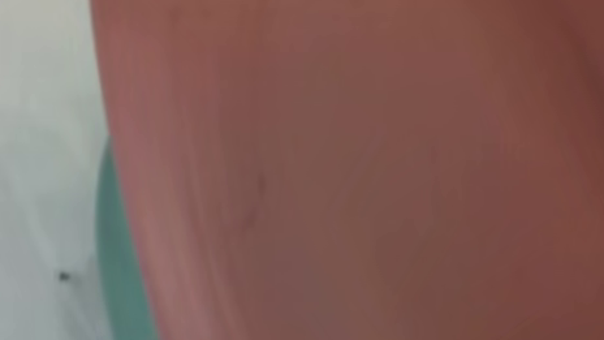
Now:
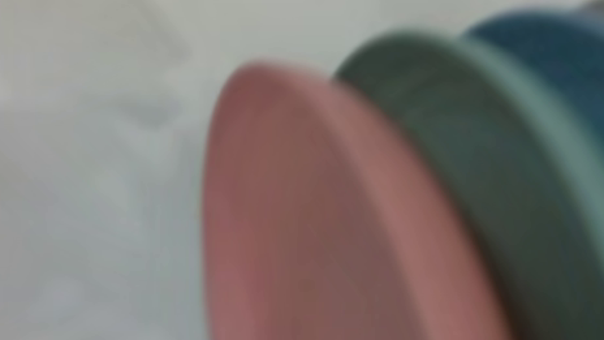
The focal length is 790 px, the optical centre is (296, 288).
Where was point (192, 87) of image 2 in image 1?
out of view
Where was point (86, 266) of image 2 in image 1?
out of view
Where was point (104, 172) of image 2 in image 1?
out of view
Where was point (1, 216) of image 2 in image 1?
out of view
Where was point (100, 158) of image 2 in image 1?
out of view
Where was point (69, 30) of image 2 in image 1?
out of view
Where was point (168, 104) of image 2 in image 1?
out of view
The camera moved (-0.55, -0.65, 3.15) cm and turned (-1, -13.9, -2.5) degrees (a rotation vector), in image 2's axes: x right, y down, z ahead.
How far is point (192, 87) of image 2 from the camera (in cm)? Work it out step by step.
Same point in image 1: out of view, so can't triangulate
Depth by eye ≈ 38.7 cm
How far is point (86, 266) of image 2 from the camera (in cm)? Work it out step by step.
Same point in image 1: out of view, so can't triangulate
Depth by eye ≈ 34.8 cm
